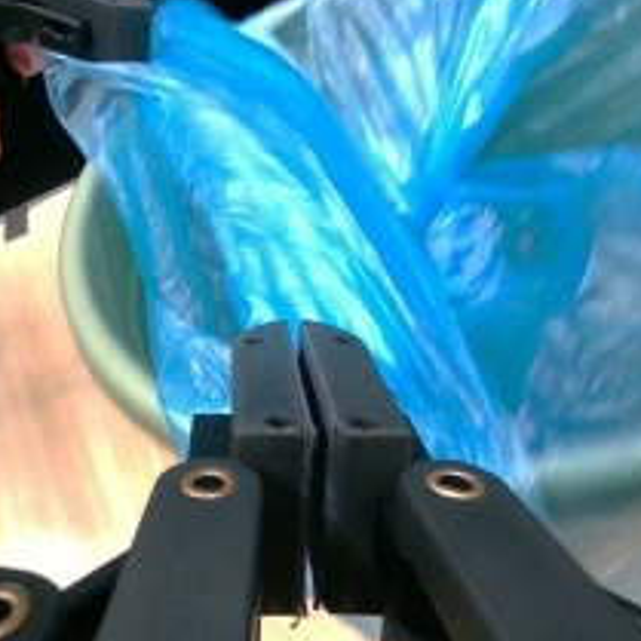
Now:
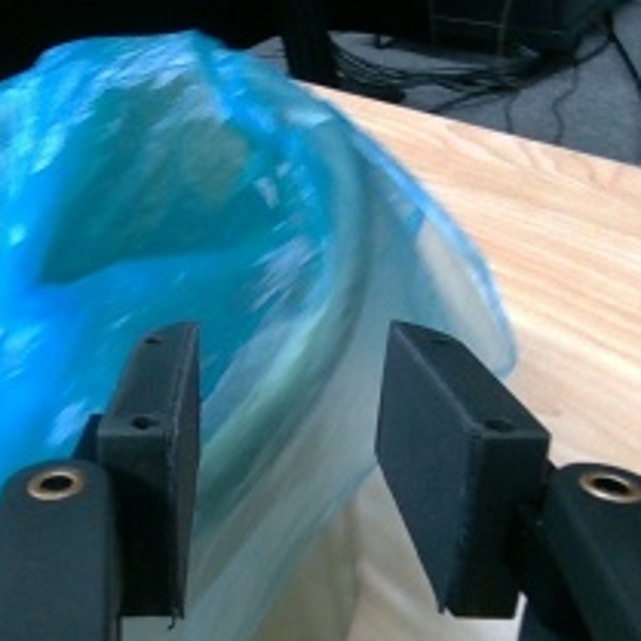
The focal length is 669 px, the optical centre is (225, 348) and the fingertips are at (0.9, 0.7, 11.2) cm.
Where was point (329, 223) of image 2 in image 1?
out of view
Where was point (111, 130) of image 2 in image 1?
[614, 18]
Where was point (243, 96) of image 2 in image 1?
out of view
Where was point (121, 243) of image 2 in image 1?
[566, 145]
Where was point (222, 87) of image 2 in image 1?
out of view
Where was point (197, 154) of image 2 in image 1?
out of view
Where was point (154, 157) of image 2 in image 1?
out of view
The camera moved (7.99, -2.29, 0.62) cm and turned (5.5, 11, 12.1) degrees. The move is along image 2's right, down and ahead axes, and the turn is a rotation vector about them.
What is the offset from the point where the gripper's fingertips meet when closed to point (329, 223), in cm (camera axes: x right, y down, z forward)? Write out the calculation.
Match in image 1: out of view, so can't triangulate
Estimated depth ≈ 14.8 cm
Right of the camera = (x − centre x) × depth / focal length = (329 − 225) × 14.8 / 669 = 2.3 cm
Down from the camera = (y − centre y) × depth / focal length = (223 − 348) × 14.8 / 669 = -2.8 cm
Offset = (right, down, depth) − fingertips = (2.3, -2.8, 14.8) − (0.9, 0.7, 11.2) = (1.4, -3.5, 3.6) cm
If I closed now, would that point be between the fingertips? no
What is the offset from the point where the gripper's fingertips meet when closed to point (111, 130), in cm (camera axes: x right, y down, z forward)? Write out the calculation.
Match in image 1: (614, 18)
Lens distortion: small
Without the rotation = (614, 18) rotated by (-5.5, -11, -12.1) degrees = (386, 63)
Disparity in x = 386 − 111 = 275 px
Pixels from centre = 386 − 225 = 161 px
Depth = (focal length × move right − pixels from centre × move ahead) / disparity = (669 × 7.99 − 161 × 0.62) / 275 = (5345.31 − 99.82) / 275 = 5245.49 / 275 = 19.1 cm
Right of the camera = (x − centre x) × depth / focal length = (111 − 225) × 19.1 / 669 = -3.3 cm
Down from the camera = (y − centre y) × depth / focal length = (130 − 348) × 19.1 / 669 = -6.2 cm
Offset = (right, down, depth) − fingertips = (-3.3, -6.2, 19.1) − (0.9, 0.7, 11.2) = (-4.2, -6.9, 7.9) cm
If I closed now, would that point be between the fingertips? no
